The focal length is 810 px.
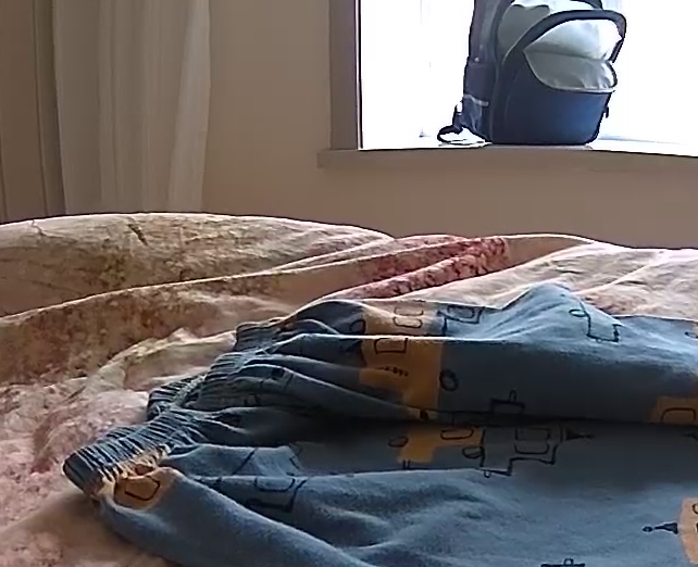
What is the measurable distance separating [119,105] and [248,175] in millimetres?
355

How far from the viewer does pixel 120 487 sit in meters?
0.343

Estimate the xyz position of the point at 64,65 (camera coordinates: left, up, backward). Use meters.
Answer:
(0.703, 0.562, -1.866)

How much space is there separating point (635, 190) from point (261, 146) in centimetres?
85.1

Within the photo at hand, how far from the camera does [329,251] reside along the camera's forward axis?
23.86 inches

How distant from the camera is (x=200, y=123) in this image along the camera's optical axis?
6.095 feet

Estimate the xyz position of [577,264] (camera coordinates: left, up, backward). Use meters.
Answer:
(-0.162, 0.017, -0.566)

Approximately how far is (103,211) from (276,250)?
138.3 cm

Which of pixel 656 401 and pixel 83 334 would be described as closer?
pixel 656 401

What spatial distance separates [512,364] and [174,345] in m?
0.196

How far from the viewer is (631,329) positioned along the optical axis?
46.0 cm

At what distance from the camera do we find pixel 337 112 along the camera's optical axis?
1853mm

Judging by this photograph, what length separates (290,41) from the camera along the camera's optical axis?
1832 mm

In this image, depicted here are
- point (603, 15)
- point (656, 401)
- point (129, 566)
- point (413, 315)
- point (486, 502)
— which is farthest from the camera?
point (603, 15)

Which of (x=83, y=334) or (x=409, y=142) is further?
(x=409, y=142)

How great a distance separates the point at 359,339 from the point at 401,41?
178.5cm

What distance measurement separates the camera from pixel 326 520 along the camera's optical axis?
1.096 feet

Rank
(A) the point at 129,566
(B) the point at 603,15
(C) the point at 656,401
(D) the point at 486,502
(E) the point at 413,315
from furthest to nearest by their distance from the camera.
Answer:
(B) the point at 603,15 → (E) the point at 413,315 → (C) the point at 656,401 → (D) the point at 486,502 → (A) the point at 129,566

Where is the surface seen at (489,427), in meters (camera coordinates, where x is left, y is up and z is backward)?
(-0.075, -0.077, -0.422)

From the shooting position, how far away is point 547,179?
1.752m

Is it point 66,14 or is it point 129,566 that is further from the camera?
point 66,14

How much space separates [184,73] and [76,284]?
133.1 cm

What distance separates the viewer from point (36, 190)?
76.52 inches
